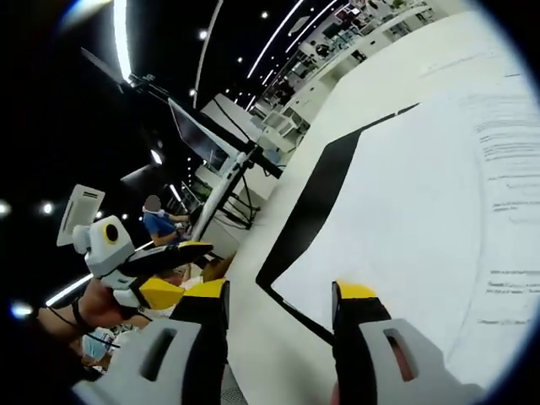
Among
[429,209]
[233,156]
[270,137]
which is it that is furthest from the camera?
[270,137]

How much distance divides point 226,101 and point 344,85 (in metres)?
4.555

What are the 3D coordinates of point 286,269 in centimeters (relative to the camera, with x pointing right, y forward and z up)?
(1.4, 24.0, -8.9)

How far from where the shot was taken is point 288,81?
4.170 meters

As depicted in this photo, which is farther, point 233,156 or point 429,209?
point 233,156

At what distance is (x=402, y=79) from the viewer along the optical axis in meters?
0.236

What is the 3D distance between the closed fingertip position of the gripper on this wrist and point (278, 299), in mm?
105

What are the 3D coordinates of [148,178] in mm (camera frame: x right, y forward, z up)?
(-1199, 1352, 261)

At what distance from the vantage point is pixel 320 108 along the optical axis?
2.245 metres

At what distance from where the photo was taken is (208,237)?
5.176 ft

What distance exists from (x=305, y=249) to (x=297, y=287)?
56mm

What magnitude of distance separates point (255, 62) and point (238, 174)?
5555 mm

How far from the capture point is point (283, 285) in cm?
21.5

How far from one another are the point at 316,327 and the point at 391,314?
7.8cm

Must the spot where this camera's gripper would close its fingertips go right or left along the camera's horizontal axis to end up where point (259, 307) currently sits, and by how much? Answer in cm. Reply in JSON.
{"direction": "left", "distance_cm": 2.9}

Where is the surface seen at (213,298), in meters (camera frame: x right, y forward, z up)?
(-0.031, 0.075, -0.045)

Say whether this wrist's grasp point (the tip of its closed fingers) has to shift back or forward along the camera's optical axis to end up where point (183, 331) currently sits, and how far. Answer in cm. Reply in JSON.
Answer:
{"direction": "back", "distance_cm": 8.0}

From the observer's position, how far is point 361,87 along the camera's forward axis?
1.372 ft

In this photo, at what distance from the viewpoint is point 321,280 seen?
169 mm

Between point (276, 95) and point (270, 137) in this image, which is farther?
point (276, 95)

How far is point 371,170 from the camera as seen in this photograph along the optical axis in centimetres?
20.3

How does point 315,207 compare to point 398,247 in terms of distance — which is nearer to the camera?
point 398,247

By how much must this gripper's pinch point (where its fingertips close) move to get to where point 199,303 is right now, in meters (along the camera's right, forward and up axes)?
(-0.040, -0.057, 0.016)

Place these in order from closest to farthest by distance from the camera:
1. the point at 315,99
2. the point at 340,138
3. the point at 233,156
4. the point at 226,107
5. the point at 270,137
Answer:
1. the point at 340,138
2. the point at 233,156
3. the point at 315,99
4. the point at 270,137
5. the point at 226,107

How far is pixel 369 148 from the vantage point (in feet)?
0.764

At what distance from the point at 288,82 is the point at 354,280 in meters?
5.417

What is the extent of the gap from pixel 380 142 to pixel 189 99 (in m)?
4.422
